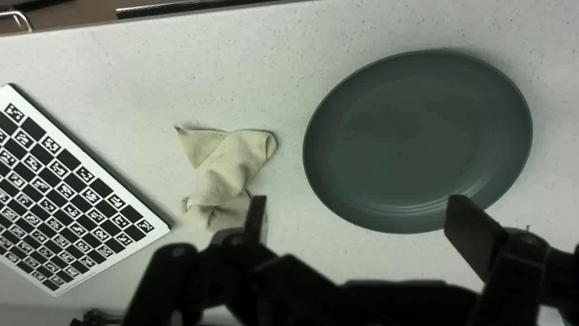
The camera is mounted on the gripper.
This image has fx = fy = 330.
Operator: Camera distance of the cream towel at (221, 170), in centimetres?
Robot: 44.2
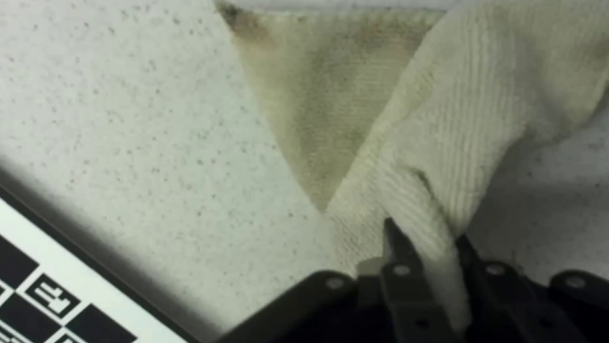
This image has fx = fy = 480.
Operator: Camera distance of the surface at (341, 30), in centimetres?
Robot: 16.7
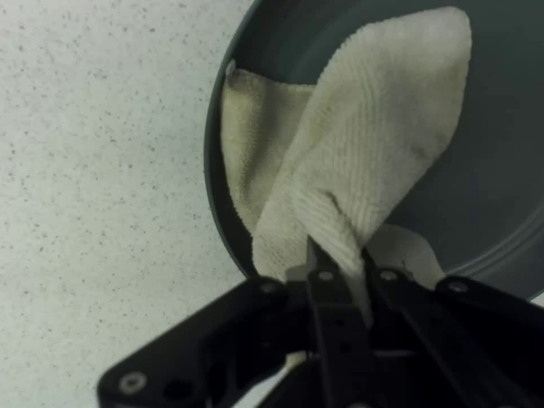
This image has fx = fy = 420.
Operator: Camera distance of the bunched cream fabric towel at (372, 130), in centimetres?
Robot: 15.6
